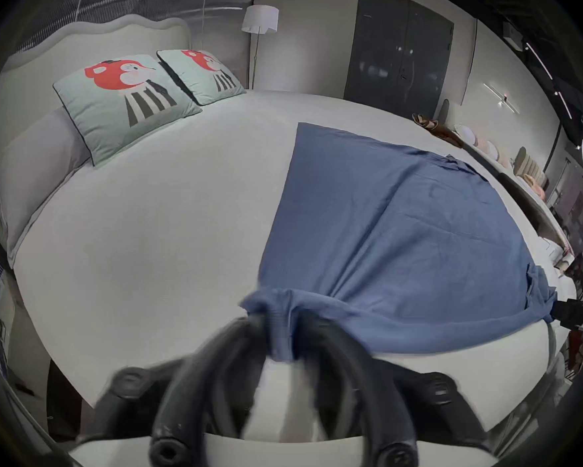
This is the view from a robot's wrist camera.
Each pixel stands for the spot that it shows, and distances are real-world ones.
Prompt: Checking: how far is pixel column 312, row 154 from pixel column 145, row 125?
Response: 0.443 m.

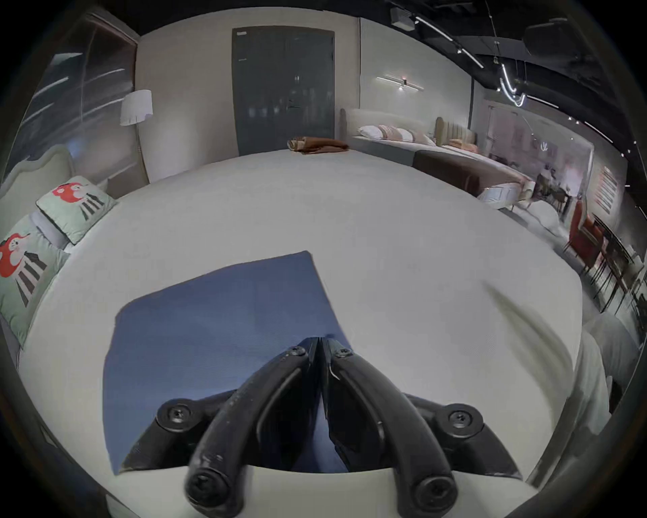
Prompt: Checking: how far is pixel column 309, row 127 from pixel column 442, row 312?
Response: 3.025 m.

